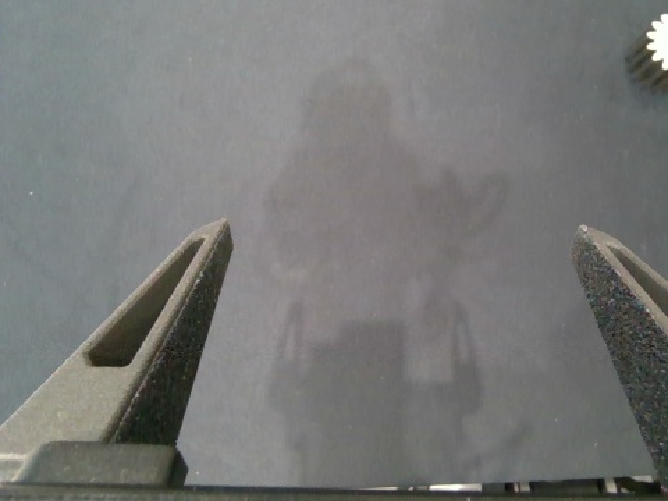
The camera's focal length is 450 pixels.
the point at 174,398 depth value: 8.8 cm
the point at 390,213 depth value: 29.7 cm
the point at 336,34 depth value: 31.6 cm
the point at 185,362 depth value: 9.5 cm
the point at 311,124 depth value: 30.8 cm
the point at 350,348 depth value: 28.6 cm
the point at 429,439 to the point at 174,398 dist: 22.6 cm
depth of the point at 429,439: 27.6 cm
